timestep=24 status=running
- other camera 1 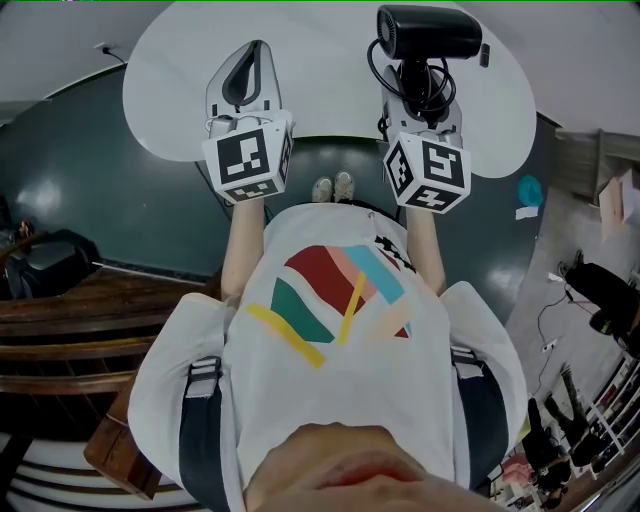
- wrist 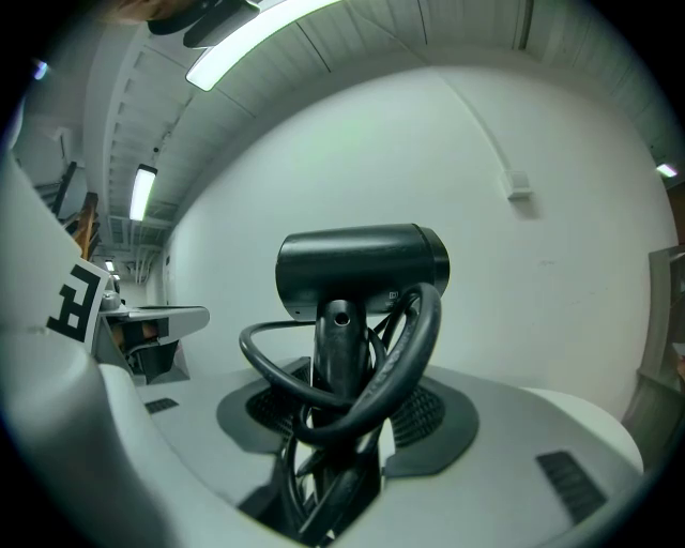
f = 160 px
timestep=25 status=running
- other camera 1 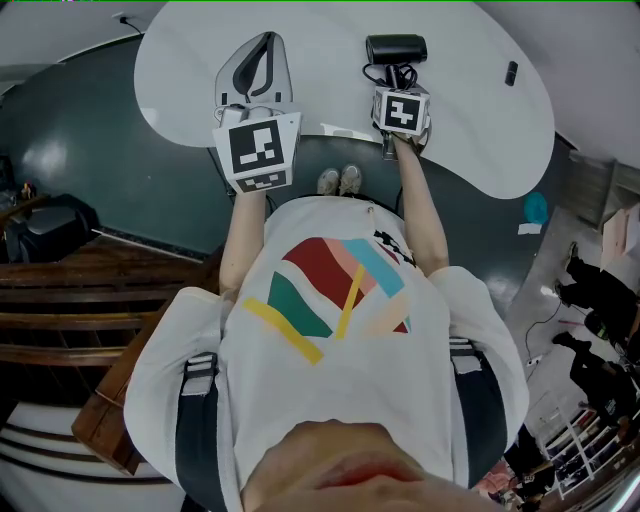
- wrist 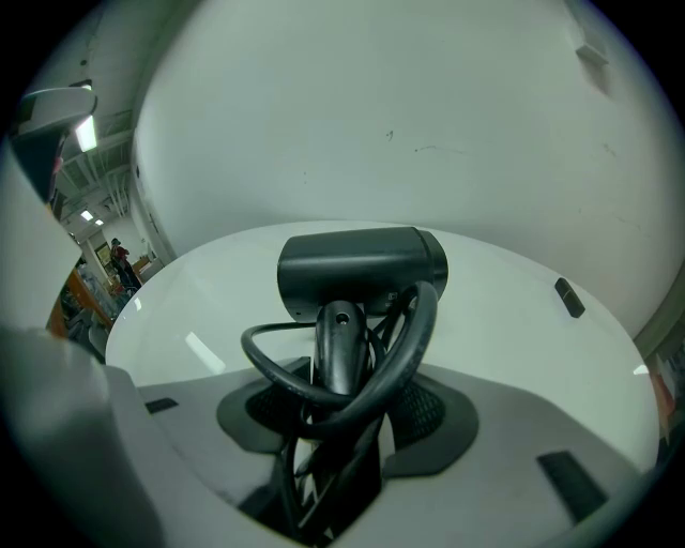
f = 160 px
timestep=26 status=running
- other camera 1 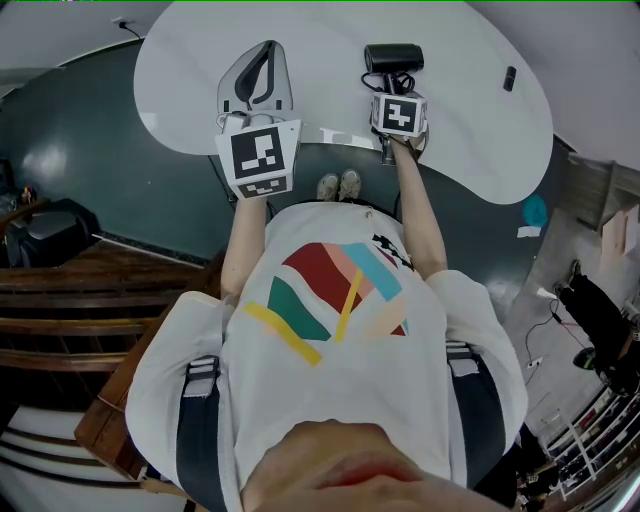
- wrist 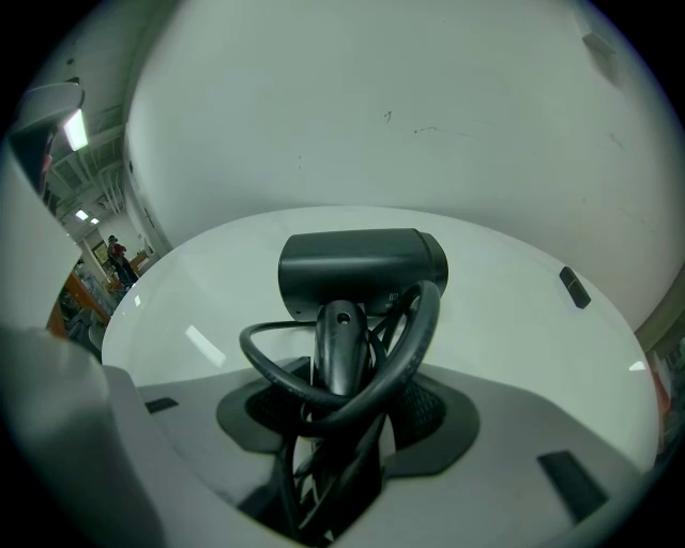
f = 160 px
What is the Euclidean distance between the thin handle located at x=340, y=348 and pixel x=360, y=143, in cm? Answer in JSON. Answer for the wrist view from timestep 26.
{"estimate_cm": 41.4}

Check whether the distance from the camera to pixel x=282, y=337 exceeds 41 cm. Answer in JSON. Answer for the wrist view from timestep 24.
{"estimate": true}

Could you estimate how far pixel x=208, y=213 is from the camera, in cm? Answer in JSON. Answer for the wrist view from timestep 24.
{"estimate_cm": 105.8}

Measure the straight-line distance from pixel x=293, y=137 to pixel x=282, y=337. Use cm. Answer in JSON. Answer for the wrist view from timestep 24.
{"estimate_cm": 105.5}

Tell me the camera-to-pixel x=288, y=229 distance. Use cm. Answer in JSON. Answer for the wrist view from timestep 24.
{"estimate_cm": 69.6}

